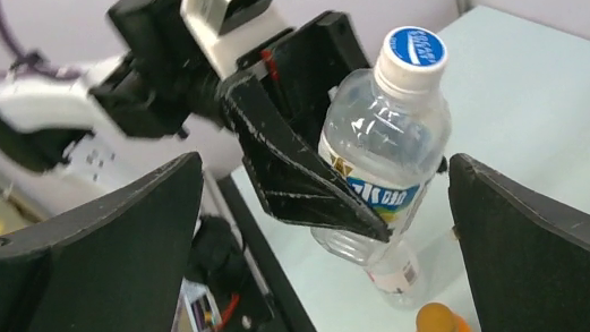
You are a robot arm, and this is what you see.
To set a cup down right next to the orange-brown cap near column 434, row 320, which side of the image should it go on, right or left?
right
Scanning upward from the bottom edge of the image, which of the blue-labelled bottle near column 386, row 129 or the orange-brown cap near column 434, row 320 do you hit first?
the orange-brown cap
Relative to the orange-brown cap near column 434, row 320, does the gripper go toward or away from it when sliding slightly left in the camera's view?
away from
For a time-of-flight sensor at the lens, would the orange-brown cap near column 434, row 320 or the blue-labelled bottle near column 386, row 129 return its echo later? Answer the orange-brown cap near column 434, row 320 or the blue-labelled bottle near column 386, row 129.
the orange-brown cap
